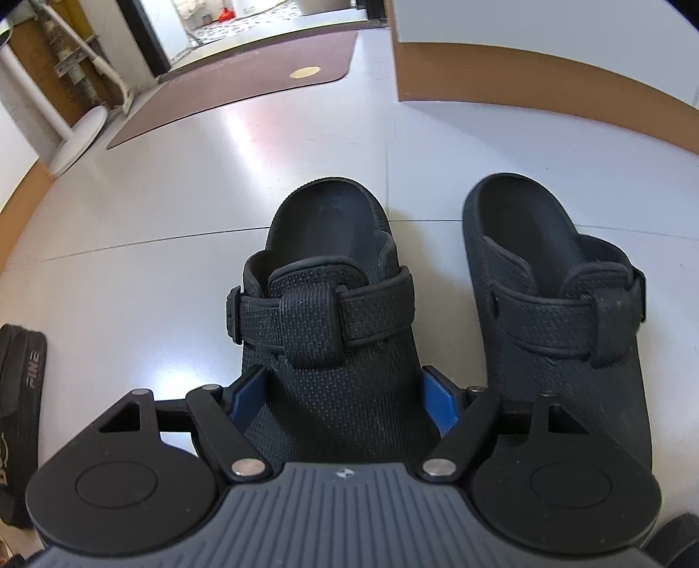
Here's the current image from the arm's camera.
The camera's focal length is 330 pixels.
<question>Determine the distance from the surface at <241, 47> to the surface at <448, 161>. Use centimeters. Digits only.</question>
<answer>75.7</answer>
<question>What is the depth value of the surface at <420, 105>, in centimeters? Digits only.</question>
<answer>33.1</answer>
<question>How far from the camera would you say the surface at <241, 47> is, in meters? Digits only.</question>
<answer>0.642</answer>
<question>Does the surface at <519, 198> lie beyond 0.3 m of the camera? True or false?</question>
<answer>False</answer>
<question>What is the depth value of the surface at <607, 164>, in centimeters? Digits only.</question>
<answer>24.2</answer>
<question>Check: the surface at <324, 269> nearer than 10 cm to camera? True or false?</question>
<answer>False</answer>
